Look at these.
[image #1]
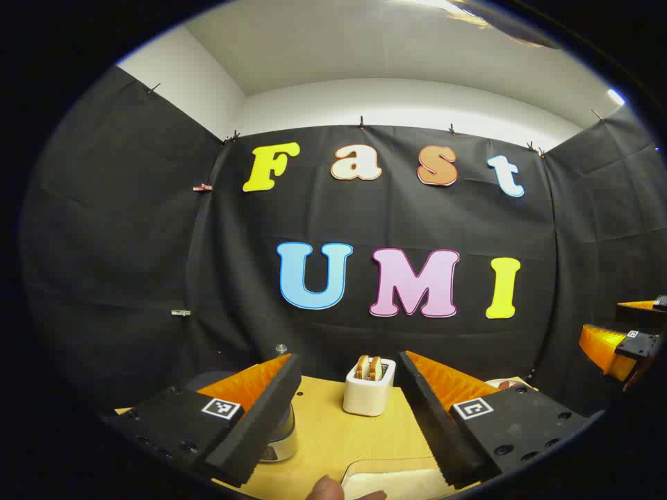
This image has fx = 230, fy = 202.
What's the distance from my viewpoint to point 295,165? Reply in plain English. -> I'd say 1085 millimetres.
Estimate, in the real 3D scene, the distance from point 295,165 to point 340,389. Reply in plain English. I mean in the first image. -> About 1190 millimetres.
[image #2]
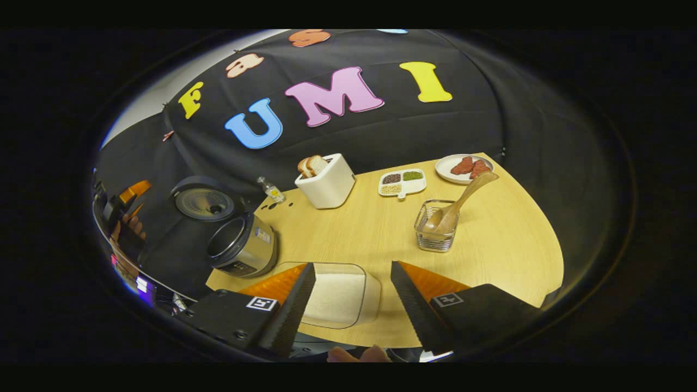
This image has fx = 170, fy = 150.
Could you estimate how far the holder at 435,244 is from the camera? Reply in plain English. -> 277 millimetres from the camera.
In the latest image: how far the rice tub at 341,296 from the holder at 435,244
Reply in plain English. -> The distance is about 223 millimetres.
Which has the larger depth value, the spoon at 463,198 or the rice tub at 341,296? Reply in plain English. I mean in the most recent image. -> The rice tub.
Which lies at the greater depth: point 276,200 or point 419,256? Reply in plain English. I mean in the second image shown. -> Looks like point 276,200.
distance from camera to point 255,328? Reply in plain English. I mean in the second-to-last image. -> The depth is 956 millimetres.
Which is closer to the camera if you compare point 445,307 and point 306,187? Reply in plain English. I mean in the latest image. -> point 445,307
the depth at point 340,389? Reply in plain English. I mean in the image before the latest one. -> Roughly 716 millimetres.
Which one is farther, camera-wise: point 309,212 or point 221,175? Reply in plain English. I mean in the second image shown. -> Point 221,175, it's more distant.
